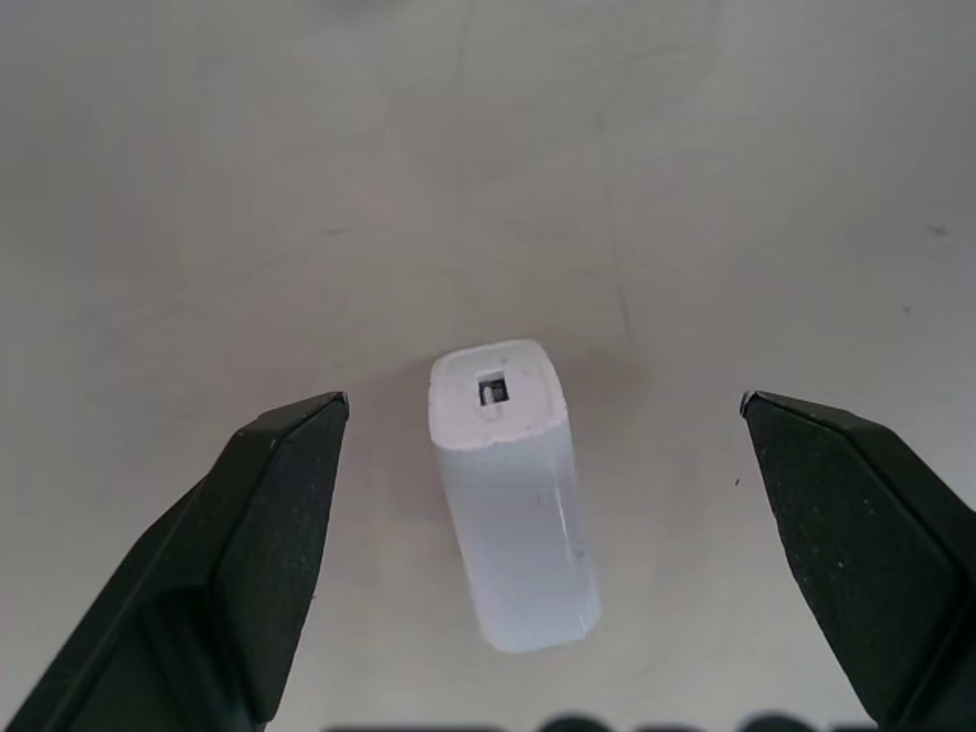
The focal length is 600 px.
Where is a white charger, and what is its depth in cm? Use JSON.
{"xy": [513, 487], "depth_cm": 9.3}
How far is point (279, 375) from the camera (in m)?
0.115
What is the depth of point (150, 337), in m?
0.110
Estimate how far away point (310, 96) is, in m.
0.095
